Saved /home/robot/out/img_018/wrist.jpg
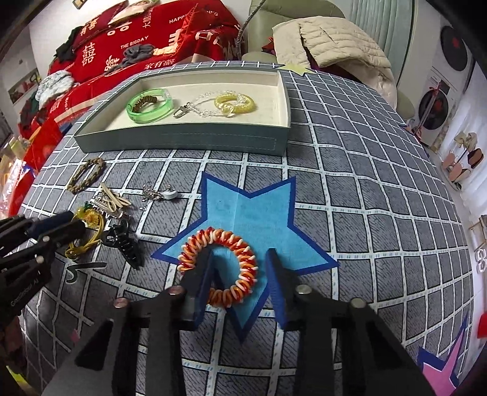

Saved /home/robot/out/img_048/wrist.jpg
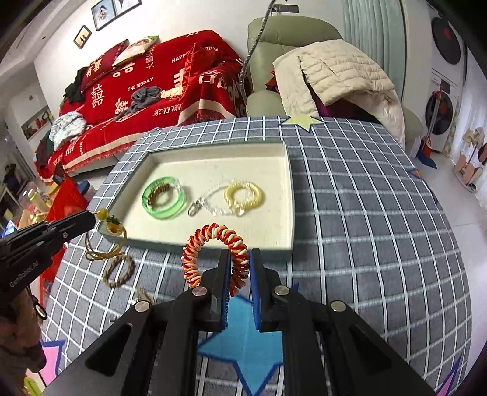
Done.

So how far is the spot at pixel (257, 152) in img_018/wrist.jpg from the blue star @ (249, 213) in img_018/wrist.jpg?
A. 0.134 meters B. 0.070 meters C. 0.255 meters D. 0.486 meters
B. 0.070 meters
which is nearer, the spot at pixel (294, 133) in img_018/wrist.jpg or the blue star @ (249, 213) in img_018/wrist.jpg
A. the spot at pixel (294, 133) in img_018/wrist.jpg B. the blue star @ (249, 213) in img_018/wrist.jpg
B. the blue star @ (249, 213) in img_018/wrist.jpg
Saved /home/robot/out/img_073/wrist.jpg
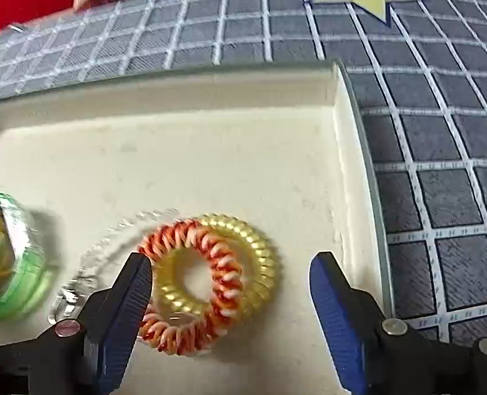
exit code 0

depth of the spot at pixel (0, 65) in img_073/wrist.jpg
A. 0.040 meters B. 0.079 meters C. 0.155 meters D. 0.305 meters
D. 0.305 meters
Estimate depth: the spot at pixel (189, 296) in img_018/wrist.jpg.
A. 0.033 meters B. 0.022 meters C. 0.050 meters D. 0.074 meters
D. 0.074 meters
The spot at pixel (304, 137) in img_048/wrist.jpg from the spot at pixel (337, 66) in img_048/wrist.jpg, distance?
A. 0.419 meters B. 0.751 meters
A. 0.419 meters
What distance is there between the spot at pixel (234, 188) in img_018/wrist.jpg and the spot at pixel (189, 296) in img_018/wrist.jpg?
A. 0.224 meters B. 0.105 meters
B. 0.105 meters
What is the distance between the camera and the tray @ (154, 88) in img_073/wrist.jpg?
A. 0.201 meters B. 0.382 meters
A. 0.201 meters
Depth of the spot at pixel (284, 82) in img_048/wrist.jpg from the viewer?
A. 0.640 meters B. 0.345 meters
A. 0.640 meters
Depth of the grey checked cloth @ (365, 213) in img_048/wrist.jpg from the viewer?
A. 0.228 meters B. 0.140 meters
A. 0.228 meters
